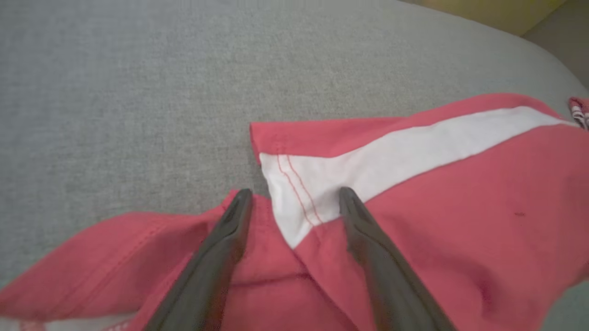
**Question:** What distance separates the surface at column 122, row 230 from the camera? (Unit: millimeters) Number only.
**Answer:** 86

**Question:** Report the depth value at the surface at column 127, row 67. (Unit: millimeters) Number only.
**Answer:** 123

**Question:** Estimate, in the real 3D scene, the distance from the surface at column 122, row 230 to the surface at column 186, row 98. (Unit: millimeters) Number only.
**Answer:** 75

